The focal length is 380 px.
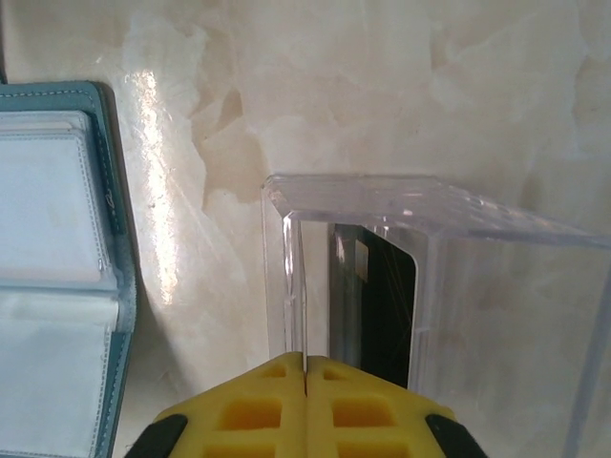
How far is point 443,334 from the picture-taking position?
14.4cm

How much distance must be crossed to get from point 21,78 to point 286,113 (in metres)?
0.102

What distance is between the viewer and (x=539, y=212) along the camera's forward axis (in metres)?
0.127

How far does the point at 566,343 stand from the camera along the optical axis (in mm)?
139

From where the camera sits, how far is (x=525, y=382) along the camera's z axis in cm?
14.6

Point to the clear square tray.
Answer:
(286, 277)

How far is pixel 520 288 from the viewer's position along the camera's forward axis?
0.445 ft

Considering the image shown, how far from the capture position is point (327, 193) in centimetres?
13.3

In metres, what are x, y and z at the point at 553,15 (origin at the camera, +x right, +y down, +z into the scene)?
(0.074, -0.065, 0.110)

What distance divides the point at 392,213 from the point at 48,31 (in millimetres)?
138

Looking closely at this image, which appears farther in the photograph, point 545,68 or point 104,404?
point 104,404

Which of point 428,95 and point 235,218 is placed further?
point 235,218

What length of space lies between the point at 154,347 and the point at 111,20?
0.430ft

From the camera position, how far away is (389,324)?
0.137 metres

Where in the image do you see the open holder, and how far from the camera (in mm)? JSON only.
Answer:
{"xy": [52, 286], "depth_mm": 154}

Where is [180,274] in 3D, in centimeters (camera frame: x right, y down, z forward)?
(-5.1, 1.7, 15.4)

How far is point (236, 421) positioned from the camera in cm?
7.1

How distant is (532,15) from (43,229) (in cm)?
18.5
